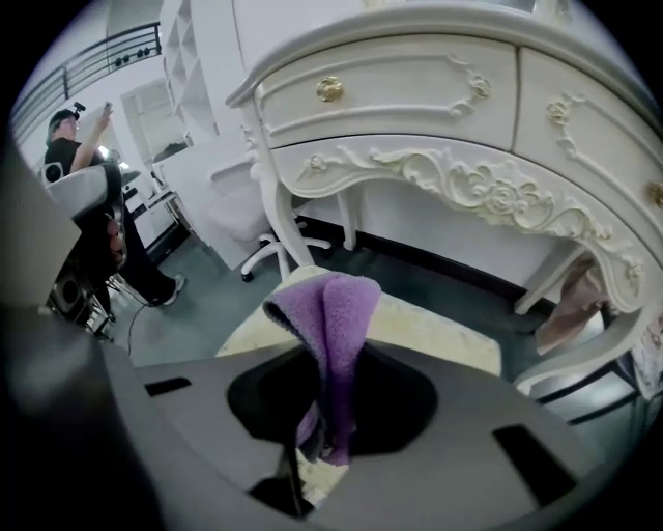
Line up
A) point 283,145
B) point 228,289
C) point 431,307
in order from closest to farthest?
point 283,145 → point 431,307 → point 228,289

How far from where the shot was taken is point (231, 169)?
0.703m

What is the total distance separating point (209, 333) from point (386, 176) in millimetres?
1005

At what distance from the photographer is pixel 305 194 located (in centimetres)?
27.9

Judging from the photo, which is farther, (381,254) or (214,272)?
(214,272)

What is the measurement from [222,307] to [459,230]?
1229 mm

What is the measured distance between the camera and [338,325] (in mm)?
83

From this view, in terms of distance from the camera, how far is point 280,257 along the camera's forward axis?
791 millimetres

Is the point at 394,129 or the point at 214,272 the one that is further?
the point at 214,272

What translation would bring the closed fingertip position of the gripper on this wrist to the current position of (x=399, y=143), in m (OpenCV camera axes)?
(0.085, -0.194, 0.046)

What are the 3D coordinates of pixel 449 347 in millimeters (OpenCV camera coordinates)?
(131, 99, 142)

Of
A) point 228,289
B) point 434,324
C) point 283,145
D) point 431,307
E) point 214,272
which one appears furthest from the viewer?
point 214,272

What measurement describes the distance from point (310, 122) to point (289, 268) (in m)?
0.754

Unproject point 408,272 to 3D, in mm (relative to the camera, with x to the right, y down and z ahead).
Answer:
(379, 54, 750)

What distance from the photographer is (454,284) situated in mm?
648

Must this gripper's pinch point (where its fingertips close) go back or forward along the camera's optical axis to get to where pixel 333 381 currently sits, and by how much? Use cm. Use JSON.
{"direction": "back", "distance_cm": 2.4}

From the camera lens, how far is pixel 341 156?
19.5 centimetres

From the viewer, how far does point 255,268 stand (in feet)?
3.008

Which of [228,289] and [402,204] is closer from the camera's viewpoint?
[402,204]

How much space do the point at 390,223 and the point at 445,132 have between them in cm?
61.6

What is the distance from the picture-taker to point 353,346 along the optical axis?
0.082 metres

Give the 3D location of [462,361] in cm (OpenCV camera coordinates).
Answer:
(14.3, 11.1, 12.7)

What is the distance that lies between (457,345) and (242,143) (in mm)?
1156

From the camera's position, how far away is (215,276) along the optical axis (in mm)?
937

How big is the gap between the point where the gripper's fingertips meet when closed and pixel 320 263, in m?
0.789

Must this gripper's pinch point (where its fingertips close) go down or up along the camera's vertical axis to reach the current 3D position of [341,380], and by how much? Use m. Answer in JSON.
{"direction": "down", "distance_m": 0.018}

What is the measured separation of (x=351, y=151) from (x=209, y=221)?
90.0 cm
